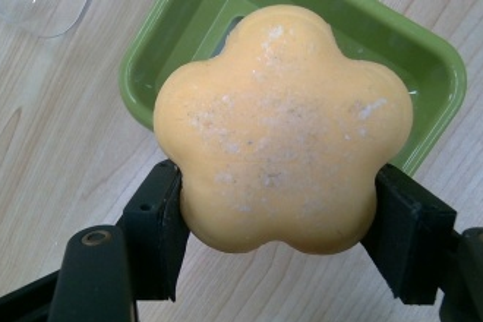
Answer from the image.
**Does the flower-shaped orange soap at (284, 116) fit in 7.8 cm of space side to side?
A: Yes
B: No**
A

**Work out how far the green dish at (185, 30) is from the flower-shaped orange soap at (284, 116).
A: 10.8 cm
B: 7.4 cm**
A

